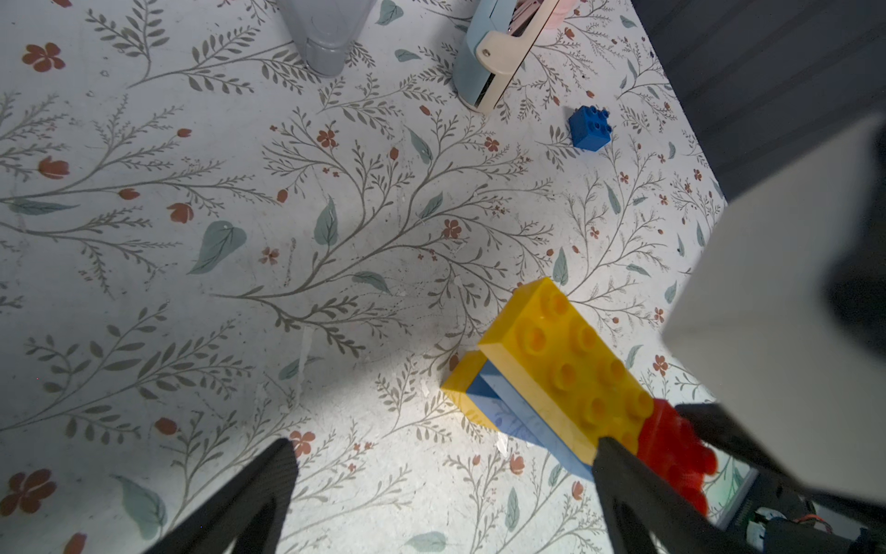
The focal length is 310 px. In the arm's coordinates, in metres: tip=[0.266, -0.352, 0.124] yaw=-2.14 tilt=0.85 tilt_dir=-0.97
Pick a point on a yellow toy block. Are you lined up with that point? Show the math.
Yellow toy block: pixel (565, 359)
Where the gripper would land if it went straight down: (371, 415)
Gap right in the image ≈ 0.046 m
Gap up in the image ≈ 0.026 m
Image right, in the arm's axes = (cos(yaw), sin(yaw)) = (cos(-2.14), sin(-2.14)) = (-0.539, -0.842)
Image up, in the arm's axes = (-sin(yaw), cos(yaw)) = (0.842, -0.539)
Move = gap right × image right + gap up × image up = 0.046 × (-0.539, -0.842) + 0.026 × (0.842, -0.539) = (-0.003, -0.053) m
Goal = tip + move = (0.266, -0.352) + (-0.003, -0.053) = (0.263, -0.405) m
Length of the move = √((-0.003)² + (-0.053)²) = 0.053 m
Lined up (within 0.02 m)? 0.053 ≥ 0.02, so no
